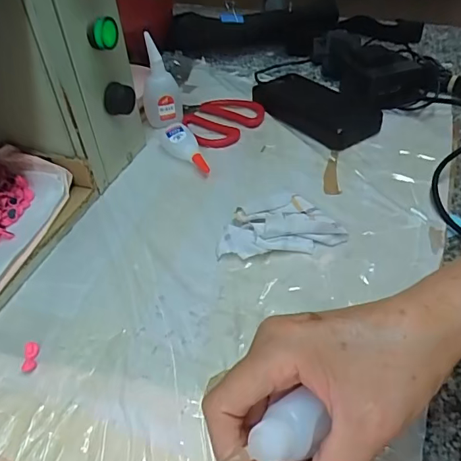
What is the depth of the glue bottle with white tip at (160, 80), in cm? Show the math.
Edges: (145, 30), (162, 128)
True size ≈ 11.5 cm
Size in pixels = √((162 − 145)² + (128 − 30)²) = 99 px
Focal length ≈ 470 px
Distance from the camera = focal length × true size ÷ size in pixels = 470 × 11.5 ÷ 99 = 54.6 cm
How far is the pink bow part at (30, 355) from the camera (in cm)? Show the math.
Edges: (33, 341), (28, 373)
True size ≈ 2.3 cm
Size in pixels = √((33 − 28)² + (373 − 341)²) = 32 px
Distance from the camera = focal length × true size ÷ size in pixels = 470 × 2.3 ÷ 32 = 33.8 cm
